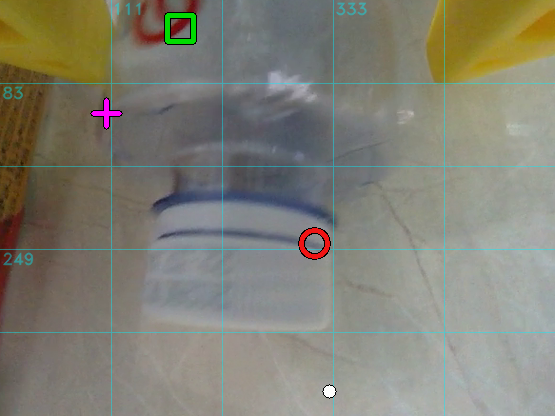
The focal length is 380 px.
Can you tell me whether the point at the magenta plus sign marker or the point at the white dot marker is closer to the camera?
the point at the white dot marker

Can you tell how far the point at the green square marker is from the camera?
~88 millimetres

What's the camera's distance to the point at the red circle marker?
~88 millimetres

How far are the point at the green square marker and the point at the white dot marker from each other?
~91 millimetres

